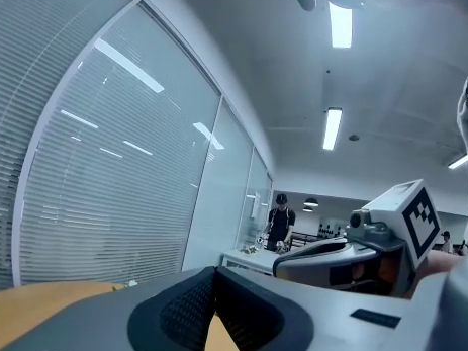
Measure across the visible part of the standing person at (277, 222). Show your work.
Actual size ~ 50.2 cm
Opposite edges: (268, 220), (294, 226)
Size in pixels = sqrt((294 - 268)**2 + (226 - 220)**2) = 27 px
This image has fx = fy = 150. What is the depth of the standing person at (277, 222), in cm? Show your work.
Depth = focal length * actual size / size in pixels = 150 * 50.2 / 27 = 278.9 cm
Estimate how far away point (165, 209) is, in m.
1.074
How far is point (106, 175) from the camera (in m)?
0.705
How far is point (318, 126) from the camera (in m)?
3.021
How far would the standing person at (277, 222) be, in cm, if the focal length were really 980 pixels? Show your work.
Depth = focal length * actual size / size in pixels = 980 * 50.2 / 27 = 1822.1 cm
